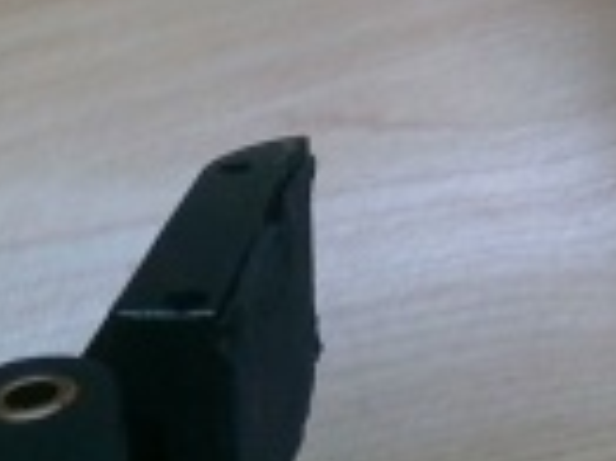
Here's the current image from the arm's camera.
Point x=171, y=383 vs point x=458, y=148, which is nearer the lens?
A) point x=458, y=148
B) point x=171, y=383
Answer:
B
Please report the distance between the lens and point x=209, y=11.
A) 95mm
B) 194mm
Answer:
B
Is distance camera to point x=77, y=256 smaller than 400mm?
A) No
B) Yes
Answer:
B
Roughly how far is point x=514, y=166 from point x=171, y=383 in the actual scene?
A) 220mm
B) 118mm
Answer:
B
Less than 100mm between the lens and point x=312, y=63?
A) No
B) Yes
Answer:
A
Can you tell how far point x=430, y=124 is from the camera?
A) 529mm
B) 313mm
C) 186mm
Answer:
C
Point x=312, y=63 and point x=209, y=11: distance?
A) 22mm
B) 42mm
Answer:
A
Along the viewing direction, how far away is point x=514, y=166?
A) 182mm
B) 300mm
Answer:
A
